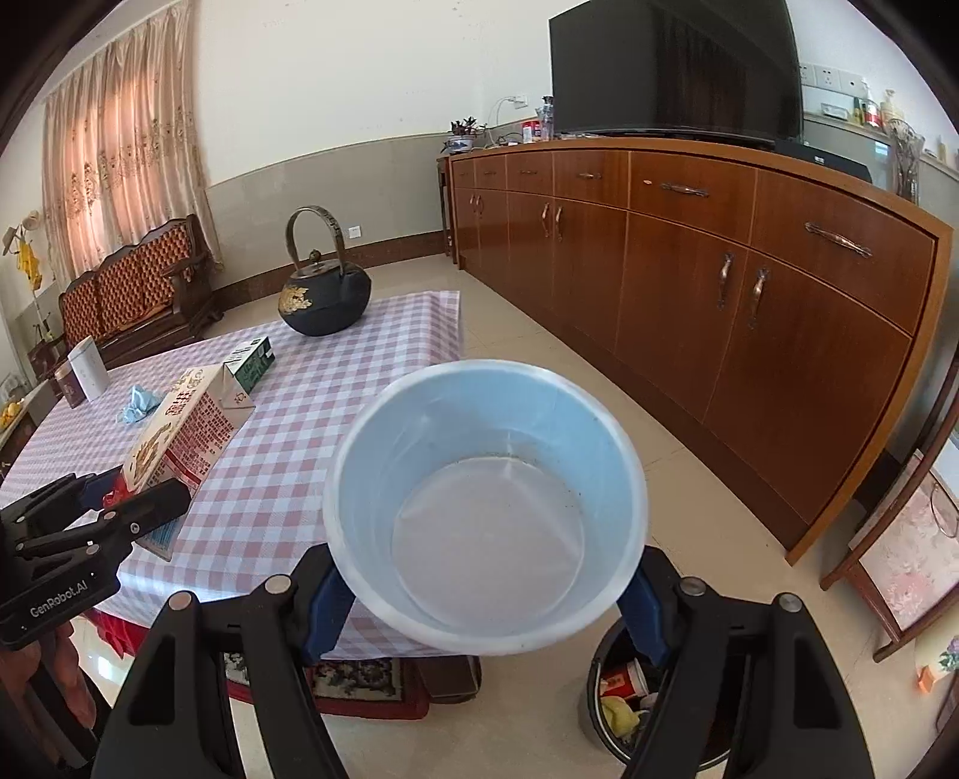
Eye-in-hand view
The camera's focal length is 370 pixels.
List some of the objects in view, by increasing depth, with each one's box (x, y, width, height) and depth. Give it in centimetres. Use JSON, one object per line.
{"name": "green white box", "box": [224, 336, 51, 58], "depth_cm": 39.3}
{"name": "black teapot", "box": [278, 206, 94, 130], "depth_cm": 44.6}
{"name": "brown wooden cabinet", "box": [616, 214, 131, 207], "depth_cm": 74.1}
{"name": "brown wooden cabinet", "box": [553, 198, 73, 154], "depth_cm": 100.3}
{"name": "brown wooden cabinet", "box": [503, 192, 52, 127], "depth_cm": 147.2}
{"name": "brown wooden cabinet", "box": [453, 187, 28, 88], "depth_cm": 202.1}

